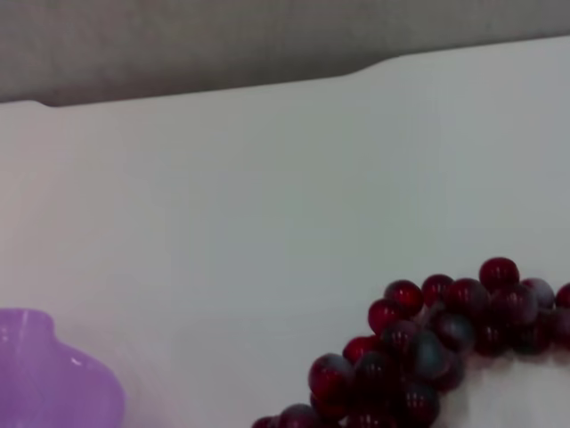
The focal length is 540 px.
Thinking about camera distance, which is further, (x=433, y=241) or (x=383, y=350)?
(x=433, y=241)

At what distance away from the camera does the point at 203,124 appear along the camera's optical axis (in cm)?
52.1

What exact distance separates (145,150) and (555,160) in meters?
0.345

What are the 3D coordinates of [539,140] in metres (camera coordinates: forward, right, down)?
(0.392, 0.179, -0.054)

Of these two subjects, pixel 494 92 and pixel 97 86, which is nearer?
pixel 494 92

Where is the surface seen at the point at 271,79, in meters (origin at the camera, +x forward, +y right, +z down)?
(0.542, -0.020, -0.136)

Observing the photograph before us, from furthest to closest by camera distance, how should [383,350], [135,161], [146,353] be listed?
1. [135,161]
2. [146,353]
3. [383,350]

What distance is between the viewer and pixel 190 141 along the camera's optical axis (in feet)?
1.644

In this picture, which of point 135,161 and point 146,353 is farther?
point 135,161

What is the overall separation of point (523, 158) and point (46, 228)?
367 millimetres

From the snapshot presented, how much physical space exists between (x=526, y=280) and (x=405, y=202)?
111 millimetres

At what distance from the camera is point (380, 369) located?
0.737 ft

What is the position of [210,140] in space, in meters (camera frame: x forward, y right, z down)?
(0.494, -0.074, -0.069)

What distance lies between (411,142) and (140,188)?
22.6 centimetres

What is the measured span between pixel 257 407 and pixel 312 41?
34.5 centimetres

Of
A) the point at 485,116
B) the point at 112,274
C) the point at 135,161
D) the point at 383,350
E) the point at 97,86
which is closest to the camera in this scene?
the point at 383,350

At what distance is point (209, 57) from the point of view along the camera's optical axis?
53.5cm

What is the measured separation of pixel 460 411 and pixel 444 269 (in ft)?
0.297

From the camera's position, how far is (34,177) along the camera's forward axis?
1.676 feet

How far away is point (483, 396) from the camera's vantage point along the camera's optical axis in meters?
0.250

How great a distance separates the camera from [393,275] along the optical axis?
1.051 ft

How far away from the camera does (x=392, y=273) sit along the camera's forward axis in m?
0.322

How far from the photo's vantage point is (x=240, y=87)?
0.558 meters
